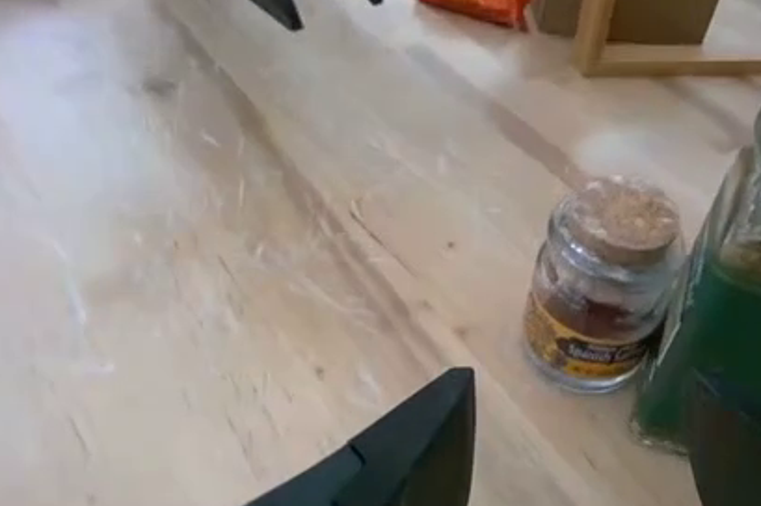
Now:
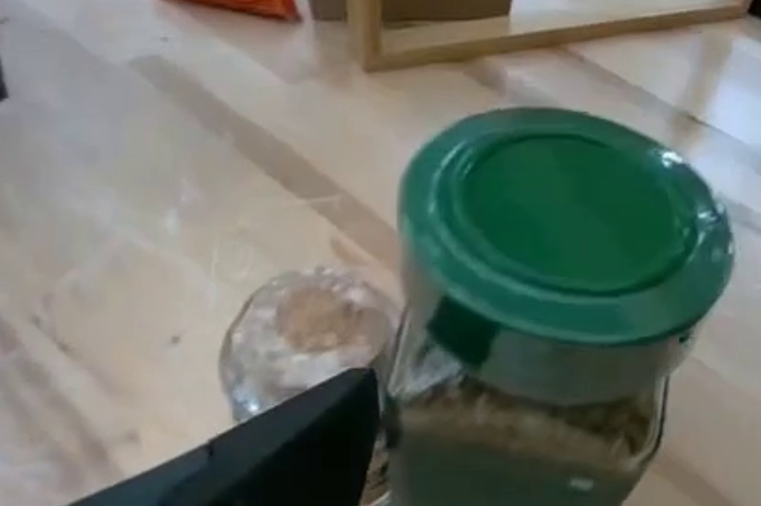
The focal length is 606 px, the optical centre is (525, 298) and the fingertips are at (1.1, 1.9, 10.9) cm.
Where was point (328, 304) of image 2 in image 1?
[636, 200]
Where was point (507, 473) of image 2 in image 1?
out of view
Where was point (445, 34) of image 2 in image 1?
[653, 53]
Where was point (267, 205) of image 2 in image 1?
[511, 162]
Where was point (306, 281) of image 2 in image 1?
[616, 185]
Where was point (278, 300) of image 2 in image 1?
[593, 196]
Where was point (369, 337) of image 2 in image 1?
[666, 226]
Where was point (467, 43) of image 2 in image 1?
[672, 63]
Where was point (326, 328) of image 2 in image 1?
[636, 214]
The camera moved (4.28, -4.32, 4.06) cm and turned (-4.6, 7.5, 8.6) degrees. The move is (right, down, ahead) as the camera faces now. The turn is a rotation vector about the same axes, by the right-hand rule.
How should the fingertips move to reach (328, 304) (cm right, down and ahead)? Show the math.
Match in image 1: (636, 200)
Lens distortion: small
Corrected for the turn = (636, 200) rotated by (4.6, -7.5, -8.6) degrees = (537, 141)
Parallax in x = 537 - 328 = 209 px
Pixels from centre = 537 - 525 = 12 px
Depth = (focal length · move right - pixels from centre · move ahead) / parallax = (606 · 4.28 - 12 · 4.06) / 209 = (2593.68 - 48.72) / 209 = 2544.96 / 209 = 12.2 cm
Right of the camera = (x - centre x) · depth / focal length = (328 - 525) · 12.2 / 606 = -4.0 cm
Down from the camera = (y - centre y) · depth / focal length = (304 - 298) · 12.2 / 606 = 0.1 cm
From the fingertips = (right, down, depth) - fingertips = (-4.0, 0.1, 12.2) - (1.1, 1.9, 10.9) = (-5.1, -1.8, 1.3) cm
Between the fingers? no
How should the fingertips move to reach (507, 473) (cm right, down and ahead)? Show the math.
Match in image 1: out of view, so can't triangulate
Estimated depth ≈ 9.5 cm
Right of the camera = (x - centre x) · depth / focal length = (507 - 525) · 9.5 / 606 = -0.3 cm
Down from the camera = (y - centre y) · depth / focal length = (473 - 298) · 9.5 / 606 = 2.7 cm
From the fingertips = (right, down, depth) - fingertips = (-0.3, 2.7, 9.5) - (1.1, 1.9, 10.9) = (-1.4, 0.8, -1.4) cm
Between the fingers? yes
